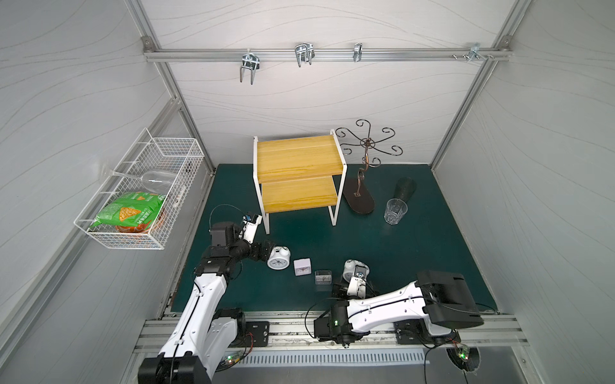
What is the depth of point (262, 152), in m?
0.825
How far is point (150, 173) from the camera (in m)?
0.671
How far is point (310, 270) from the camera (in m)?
0.864
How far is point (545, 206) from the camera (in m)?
0.677
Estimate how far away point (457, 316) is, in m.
0.418
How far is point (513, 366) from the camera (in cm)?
71.0
